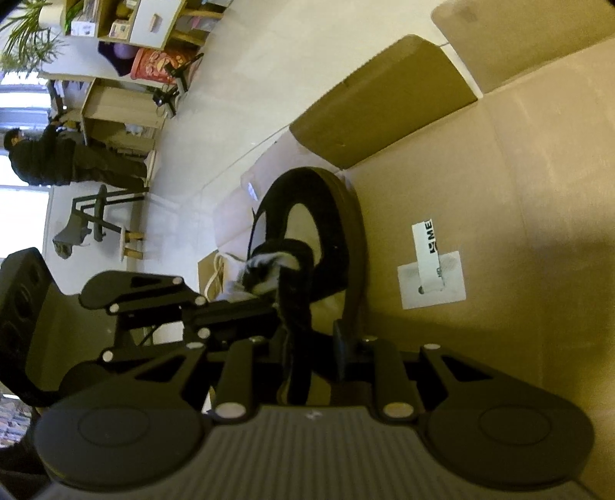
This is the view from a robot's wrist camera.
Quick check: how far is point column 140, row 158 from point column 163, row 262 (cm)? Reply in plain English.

About 185.2 cm.

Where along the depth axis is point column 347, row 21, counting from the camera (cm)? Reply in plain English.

The depth is 25.1 cm.

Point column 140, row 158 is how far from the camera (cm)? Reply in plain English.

Approximately 214.7 cm.

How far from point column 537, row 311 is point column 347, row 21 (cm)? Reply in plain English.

My estimate is 34.4 cm.

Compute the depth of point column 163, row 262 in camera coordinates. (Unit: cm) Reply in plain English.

The depth is 93.6 cm.

